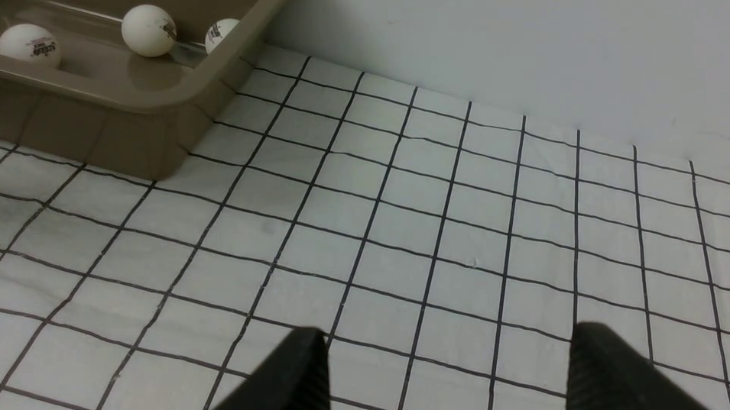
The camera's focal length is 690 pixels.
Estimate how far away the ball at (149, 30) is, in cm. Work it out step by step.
Actual size ≈ 3.9 cm
Endpoints: (149, 4), (149, 56)
Size in pixels = 56 - 4 = 52 px
Distance from the camera = focal length * actual size / size in pixels = 690 * 3.9 / 52 = 51.8 cm
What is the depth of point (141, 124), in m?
0.410
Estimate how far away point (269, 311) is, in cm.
40.0
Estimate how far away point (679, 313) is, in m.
0.459
